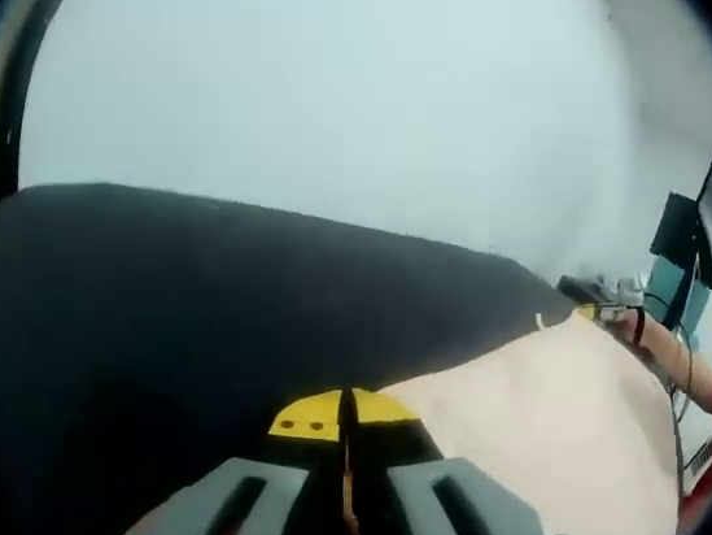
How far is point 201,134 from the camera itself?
298 mm

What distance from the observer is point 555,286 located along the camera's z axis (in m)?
1.17

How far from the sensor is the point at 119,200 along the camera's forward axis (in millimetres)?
232

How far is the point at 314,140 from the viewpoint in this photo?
0.38 metres

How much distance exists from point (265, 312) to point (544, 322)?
0.34 metres

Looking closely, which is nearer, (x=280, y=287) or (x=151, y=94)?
(x=280, y=287)

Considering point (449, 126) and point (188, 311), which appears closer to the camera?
point (188, 311)

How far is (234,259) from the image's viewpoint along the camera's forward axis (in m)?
0.22

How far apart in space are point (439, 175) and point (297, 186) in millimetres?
279

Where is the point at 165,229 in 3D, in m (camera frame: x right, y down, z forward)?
(-0.184, -0.038, 0.218)

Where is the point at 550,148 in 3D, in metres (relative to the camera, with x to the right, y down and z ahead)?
(0.591, -0.360, 0.620)

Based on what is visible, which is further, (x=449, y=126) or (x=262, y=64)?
(x=449, y=126)

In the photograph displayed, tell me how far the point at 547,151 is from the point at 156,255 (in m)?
0.92

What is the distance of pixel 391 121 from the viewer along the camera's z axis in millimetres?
407

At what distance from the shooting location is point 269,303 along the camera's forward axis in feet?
0.59

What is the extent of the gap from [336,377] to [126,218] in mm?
257

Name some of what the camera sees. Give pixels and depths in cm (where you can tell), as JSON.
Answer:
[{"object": "pale peach towel", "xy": [551, 412]}, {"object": "black table", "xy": [188, 295], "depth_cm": 15.5}, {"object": "dark monitor", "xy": [707, 198]}]

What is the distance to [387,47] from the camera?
13.02 inches
